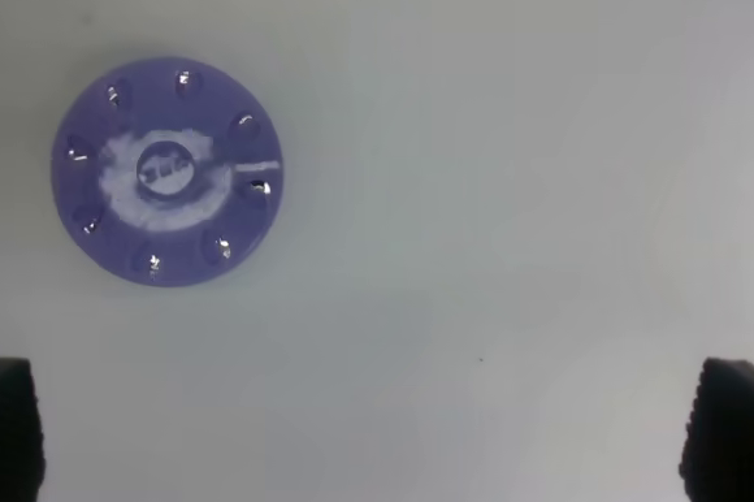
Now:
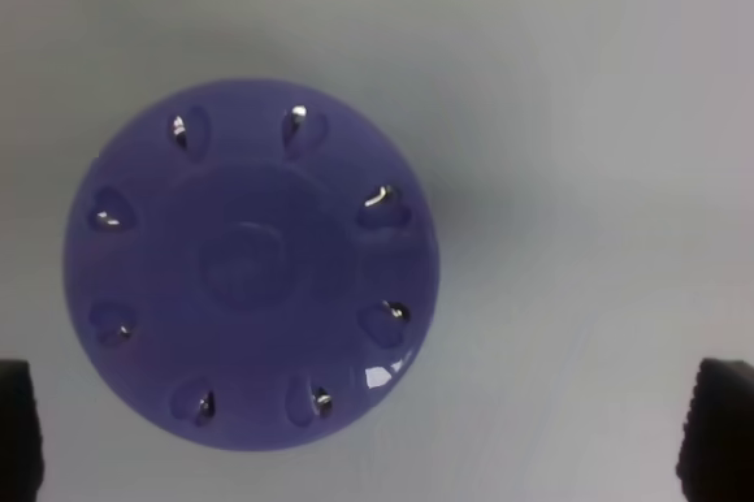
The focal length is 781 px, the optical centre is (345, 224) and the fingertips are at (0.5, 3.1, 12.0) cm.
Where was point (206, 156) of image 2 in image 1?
[131, 109]
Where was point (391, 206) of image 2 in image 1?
[248, 124]
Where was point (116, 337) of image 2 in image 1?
[90, 228]
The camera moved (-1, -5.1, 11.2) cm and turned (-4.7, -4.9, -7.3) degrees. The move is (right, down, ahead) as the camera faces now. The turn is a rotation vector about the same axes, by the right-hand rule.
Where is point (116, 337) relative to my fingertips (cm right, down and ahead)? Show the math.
Match in image 1: (90, 228)
Lens distortion: small
Without the rotation = (90, 228) rotated by (4.7, 4.9, 7.3) degrees = (167, 137)
Shift in y = 137 - 337 = -200 px
Pixels from centre = 137 - 224 = -87 px
Depth = (focal length * move down - pixels from centre * move ahead) / shift = (781 * (-5.1) - (-87) * 11.2) / (-200) = (-3983.1 - (-974.4)) / (-200) = -3008.7 / (-200) = 15.0 cm
Right of the camera = (x - centre x) * depth / focal length = (116 - 345) * 15.0 / 781 = -4.4 cm
Down from the camera = (y - centre y) * depth / focal length = (337 - 224) * 15.0 / 781 = 2.2 cm
Offset = (right, down, depth) - fingertips = (-4.4, 2.2, 15.0) - (0.5, 3.1, 12.0) = (-4.9, -0.9, 3.0) cm
Between the fingers? no
